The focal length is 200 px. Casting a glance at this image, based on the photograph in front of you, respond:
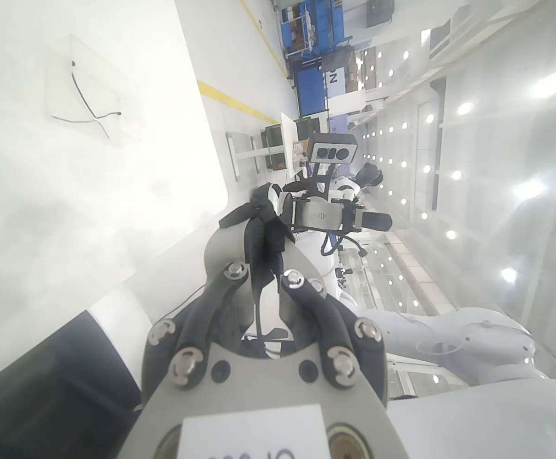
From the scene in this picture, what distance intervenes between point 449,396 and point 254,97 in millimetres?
3398

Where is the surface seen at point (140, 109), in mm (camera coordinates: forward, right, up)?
(357, -251, 218)

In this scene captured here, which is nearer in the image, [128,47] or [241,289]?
[241,289]

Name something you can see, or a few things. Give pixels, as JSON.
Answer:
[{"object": "faint clear sheet", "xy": [66, 58]}, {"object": "tie", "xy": [239, 215]}]

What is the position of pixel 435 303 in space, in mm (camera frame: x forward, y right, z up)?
(4966, 3642, -1717)

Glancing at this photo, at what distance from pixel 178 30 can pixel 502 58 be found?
593.6 centimetres

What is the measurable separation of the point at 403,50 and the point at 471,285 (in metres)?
5.964

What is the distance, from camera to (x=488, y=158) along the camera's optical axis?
406.3 cm

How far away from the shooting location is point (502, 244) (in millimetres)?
3917

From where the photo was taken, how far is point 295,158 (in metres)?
2.157

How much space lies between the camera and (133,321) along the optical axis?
63.6 cm

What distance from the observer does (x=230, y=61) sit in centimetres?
225.1

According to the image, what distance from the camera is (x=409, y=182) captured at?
6151 millimetres

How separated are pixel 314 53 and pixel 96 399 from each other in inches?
259.03

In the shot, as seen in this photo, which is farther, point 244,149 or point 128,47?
point 244,149

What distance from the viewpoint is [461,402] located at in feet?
0.932

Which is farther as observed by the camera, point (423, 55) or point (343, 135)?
point (423, 55)

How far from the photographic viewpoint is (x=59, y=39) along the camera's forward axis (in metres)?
0.247
